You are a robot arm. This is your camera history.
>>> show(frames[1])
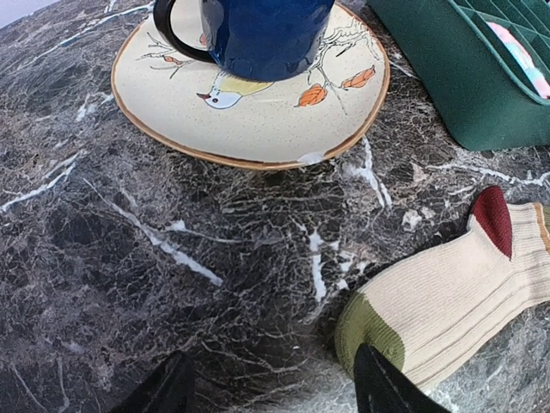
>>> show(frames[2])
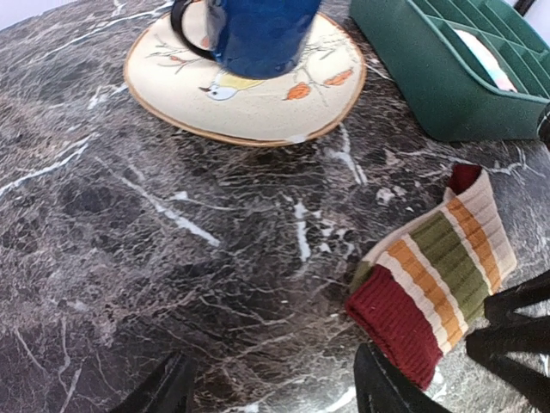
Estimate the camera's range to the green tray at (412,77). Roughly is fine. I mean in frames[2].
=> 22 cm.
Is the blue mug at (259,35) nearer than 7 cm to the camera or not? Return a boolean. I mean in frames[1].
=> False
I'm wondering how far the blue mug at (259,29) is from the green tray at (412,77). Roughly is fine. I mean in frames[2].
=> About 14 cm.
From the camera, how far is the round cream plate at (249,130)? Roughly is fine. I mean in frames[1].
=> 18 cm from the camera.
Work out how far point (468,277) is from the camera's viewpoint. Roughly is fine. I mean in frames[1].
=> I'd say 16 cm.
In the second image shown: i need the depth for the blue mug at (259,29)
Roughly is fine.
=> Depth: 17 cm.
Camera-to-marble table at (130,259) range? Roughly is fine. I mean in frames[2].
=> Roughly 17 cm from the viewpoint.
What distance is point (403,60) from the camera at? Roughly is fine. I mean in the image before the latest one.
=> The camera is 23 cm from point (403,60).
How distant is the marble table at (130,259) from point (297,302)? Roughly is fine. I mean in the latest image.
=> Close to 11 cm.
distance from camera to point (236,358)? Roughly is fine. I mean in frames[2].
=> Its depth is about 15 cm.
